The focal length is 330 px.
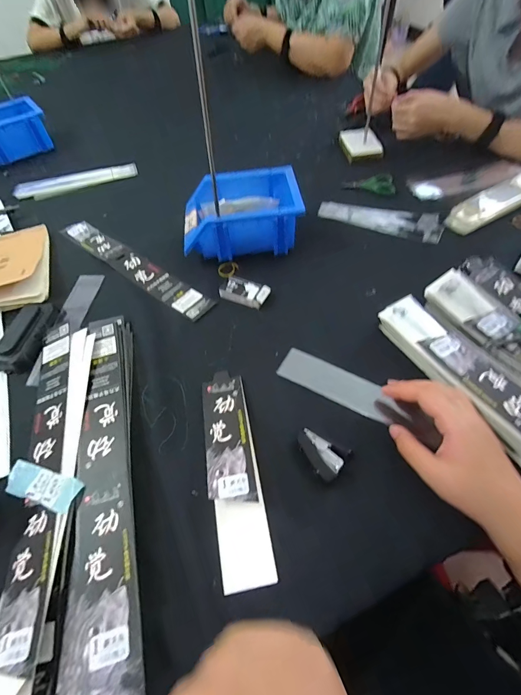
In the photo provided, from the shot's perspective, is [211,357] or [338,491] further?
[211,357]

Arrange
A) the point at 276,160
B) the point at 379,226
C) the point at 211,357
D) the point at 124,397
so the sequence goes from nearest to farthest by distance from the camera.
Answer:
the point at 124,397 → the point at 211,357 → the point at 379,226 → the point at 276,160

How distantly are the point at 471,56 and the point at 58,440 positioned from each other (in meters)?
1.131

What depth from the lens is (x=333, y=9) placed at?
88.4cm

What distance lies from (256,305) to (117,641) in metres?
0.366

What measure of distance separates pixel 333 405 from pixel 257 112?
0.817m

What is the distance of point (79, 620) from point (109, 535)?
2.35 inches

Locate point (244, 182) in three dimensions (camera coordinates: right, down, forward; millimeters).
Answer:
(-26, -270, 544)

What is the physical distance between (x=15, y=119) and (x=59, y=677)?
0.930 metres

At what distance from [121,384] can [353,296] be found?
0.334 meters

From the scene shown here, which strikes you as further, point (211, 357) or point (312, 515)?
point (211, 357)

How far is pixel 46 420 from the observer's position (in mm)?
372

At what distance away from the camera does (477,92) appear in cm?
80.6

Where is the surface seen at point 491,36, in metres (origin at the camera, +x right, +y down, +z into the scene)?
(0.496, -0.668, 0.716)

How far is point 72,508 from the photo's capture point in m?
0.311

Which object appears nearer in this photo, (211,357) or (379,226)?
(211,357)

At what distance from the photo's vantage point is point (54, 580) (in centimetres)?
28.6

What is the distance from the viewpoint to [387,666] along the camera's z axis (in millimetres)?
329

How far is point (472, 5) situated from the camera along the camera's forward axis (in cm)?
71.9

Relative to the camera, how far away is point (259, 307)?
1.533 feet

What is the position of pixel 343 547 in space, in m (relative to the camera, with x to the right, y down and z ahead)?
(0.078, 0.187, 0.312)

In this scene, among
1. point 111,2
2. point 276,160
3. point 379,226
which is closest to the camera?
point 379,226

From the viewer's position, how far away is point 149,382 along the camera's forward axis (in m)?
0.396
